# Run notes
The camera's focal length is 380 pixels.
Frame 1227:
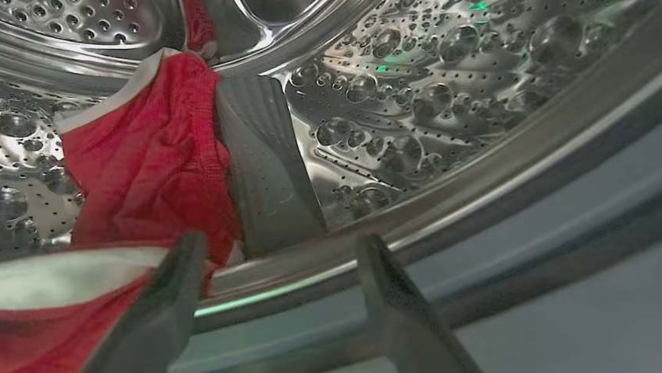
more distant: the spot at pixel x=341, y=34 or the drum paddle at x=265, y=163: spot at pixel x=341, y=34
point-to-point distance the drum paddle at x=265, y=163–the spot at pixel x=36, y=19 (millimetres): 212
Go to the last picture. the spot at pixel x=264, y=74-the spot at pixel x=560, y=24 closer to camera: spot at pixel x=560, y=24
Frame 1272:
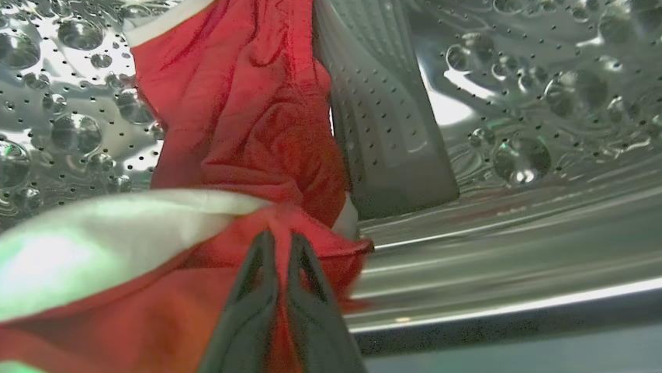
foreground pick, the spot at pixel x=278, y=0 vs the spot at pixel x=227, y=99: spot at pixel x=227, y=99
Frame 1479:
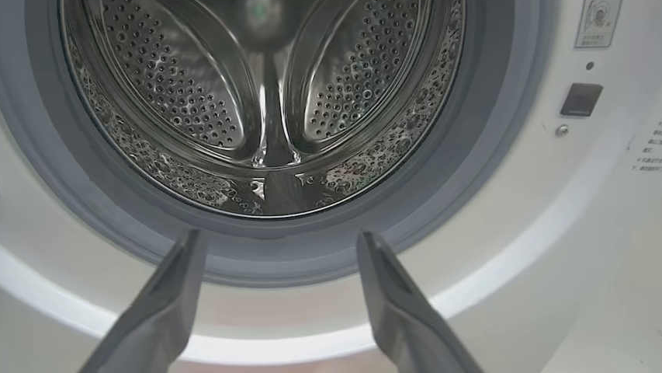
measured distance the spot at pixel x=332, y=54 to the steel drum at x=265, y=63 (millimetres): 98
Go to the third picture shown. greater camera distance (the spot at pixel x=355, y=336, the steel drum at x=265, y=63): steel drum at x=265, y=63
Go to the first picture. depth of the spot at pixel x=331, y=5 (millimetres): 328
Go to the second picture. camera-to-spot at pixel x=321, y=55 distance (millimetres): 241
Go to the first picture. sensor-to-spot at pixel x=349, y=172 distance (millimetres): 284
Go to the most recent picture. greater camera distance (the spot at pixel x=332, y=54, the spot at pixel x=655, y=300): spot at pixel x=655, y=300
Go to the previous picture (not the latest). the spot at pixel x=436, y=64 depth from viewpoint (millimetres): 246
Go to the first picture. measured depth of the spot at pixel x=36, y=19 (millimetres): 270
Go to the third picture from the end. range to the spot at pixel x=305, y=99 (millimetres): 323
